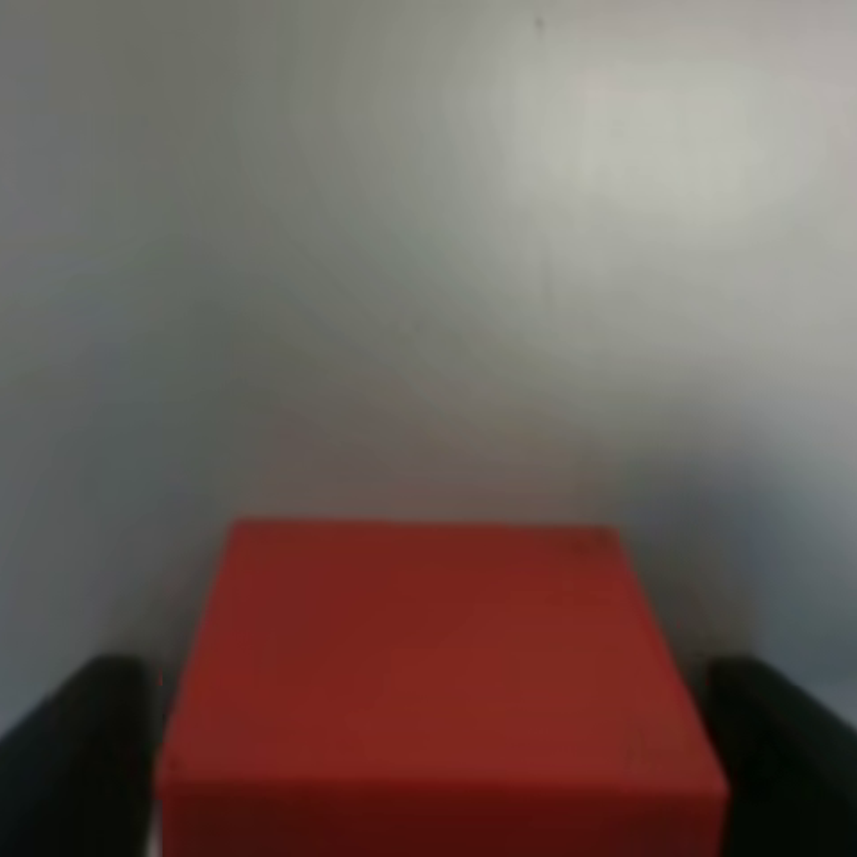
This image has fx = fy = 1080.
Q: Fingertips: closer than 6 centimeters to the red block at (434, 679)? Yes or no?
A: yes
